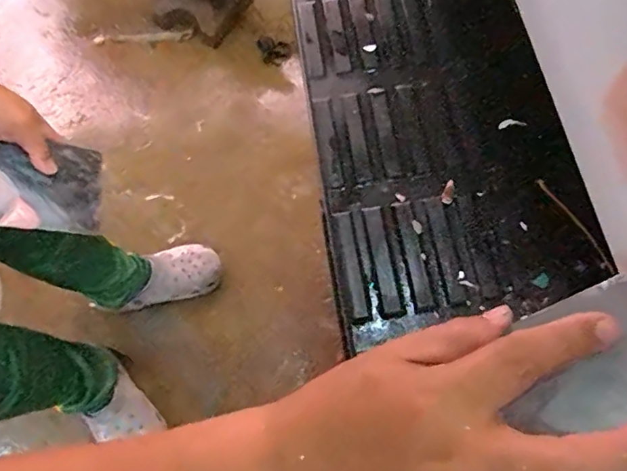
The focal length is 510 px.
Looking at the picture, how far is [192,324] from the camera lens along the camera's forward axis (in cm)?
119.3

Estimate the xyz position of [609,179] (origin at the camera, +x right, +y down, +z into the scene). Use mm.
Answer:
(149, -28, 255)

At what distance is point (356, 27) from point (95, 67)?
1.342 meters

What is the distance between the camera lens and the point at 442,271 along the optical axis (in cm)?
32.6

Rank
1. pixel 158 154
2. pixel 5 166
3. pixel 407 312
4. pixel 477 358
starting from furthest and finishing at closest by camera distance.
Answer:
pixel 158 154
pixel 5 166
pixel 407 312
pixel 477 358

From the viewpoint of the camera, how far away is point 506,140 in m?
0.359

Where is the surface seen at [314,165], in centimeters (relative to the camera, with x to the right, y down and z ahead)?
(0.2, -18.2, 130.9)

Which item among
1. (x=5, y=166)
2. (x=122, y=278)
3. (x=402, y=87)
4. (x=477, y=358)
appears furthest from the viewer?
(x=122, y=278)

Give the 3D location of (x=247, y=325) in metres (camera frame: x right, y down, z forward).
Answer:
(-0.154, 0.210, 1.196)

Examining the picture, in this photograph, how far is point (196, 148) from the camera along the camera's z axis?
136.5 centimetres

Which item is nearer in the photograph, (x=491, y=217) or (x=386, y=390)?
(x=386, y=390)

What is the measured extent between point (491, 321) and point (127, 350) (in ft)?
3.419

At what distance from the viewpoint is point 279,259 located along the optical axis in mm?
1273

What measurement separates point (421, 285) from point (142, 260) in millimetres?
893

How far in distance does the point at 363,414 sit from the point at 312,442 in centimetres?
3.0

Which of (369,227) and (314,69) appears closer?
(369,227)

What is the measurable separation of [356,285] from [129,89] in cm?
135.2

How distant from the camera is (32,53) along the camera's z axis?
1.505m

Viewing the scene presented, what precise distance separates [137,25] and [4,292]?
0.860 metres

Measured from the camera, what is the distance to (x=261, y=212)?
131.1 cm

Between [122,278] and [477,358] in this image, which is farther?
[122,278]

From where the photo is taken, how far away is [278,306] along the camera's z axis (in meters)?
1.222

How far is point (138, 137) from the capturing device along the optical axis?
4.545 ft
